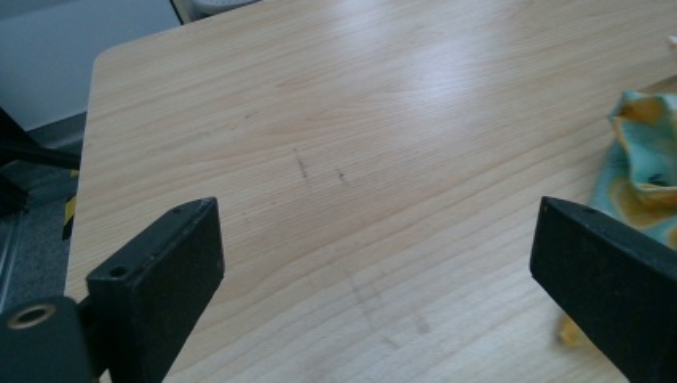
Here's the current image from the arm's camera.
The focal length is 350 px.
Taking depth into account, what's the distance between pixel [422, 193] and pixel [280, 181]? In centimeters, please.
Roughly 8.9 cm
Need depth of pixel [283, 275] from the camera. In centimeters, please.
Roughly 18.1 cm
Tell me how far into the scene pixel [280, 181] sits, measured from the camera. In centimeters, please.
Roughly 22.3 cm
